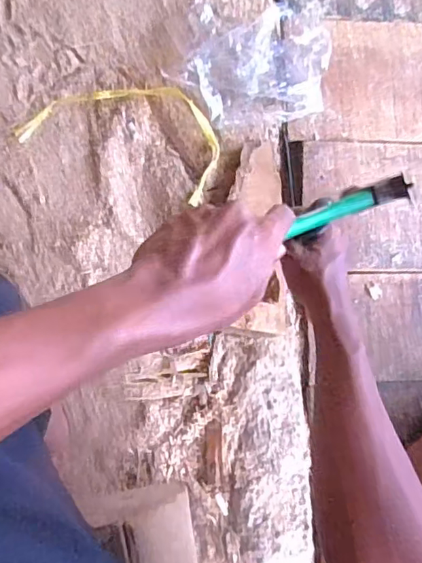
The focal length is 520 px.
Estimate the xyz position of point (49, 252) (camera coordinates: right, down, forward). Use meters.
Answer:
(-0.222, -0.040, 0.708)

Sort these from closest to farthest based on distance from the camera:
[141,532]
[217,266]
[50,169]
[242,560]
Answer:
[217,266] < [141,532] < [242,560] < [50,169]

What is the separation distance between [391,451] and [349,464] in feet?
0.106

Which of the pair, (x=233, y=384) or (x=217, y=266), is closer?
(x=217, y=266)

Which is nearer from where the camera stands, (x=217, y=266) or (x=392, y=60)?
(x=217, y=266)

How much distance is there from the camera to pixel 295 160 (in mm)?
756

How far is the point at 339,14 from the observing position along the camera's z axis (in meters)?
0.795

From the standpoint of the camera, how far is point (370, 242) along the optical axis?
0.748 metres

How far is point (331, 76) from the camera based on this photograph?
776mm

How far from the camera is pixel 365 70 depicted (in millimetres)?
784

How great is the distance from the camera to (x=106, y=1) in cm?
76.9

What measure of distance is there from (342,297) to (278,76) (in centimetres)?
40.7

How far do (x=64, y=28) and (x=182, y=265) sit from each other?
0.603 m

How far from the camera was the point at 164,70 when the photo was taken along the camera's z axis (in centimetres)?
75.7

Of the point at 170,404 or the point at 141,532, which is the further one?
the point at 170,404

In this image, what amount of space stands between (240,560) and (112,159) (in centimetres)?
56.2

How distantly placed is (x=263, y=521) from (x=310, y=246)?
37.7cm

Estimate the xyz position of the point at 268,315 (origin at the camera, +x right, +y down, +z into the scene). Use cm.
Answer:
(7.2, 4.3, 66.4)

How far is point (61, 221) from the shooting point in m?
0.724

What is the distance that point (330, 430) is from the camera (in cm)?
41.3

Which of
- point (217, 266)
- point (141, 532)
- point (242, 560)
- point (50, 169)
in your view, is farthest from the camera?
point (50, 169)

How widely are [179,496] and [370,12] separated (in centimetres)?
72.7

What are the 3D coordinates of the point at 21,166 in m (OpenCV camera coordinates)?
(-0.268, -0.163, 0.731)
